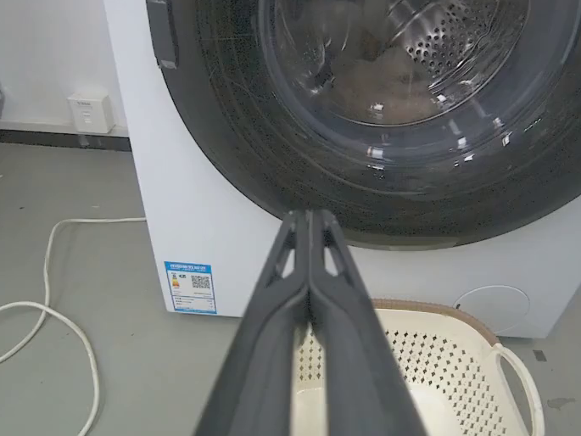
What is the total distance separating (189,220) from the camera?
1.863ft

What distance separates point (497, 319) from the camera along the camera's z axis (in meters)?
0.630

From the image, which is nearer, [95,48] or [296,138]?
[296,138]

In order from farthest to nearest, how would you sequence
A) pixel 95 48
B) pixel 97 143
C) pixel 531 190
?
pixel 97 143
pixel 95 48
pixel 531 190

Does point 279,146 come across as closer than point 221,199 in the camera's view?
Yes

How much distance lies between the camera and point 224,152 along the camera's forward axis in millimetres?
460

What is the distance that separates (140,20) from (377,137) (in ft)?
0.946

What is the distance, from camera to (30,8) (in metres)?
0.972

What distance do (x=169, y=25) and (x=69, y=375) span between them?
1.758 ft

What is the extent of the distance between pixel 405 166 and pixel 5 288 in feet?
2.434

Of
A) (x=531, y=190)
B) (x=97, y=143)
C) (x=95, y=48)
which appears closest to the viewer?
(x=531, y=190)

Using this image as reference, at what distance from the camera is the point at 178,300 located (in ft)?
2.211

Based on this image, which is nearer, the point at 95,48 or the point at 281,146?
the point at 281,146

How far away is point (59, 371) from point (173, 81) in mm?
488

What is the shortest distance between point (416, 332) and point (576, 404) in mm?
282

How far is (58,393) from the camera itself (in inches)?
24.39

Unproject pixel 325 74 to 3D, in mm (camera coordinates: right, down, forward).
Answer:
(40, -166, 470)

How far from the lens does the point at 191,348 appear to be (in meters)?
0.674

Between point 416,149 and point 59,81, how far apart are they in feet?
3.260

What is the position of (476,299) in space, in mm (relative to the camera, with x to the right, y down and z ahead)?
(277, 123, 608)

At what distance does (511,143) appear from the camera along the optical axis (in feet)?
1.386

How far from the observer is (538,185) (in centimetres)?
42.7

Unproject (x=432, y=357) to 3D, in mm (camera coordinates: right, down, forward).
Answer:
(201, 198, 584)
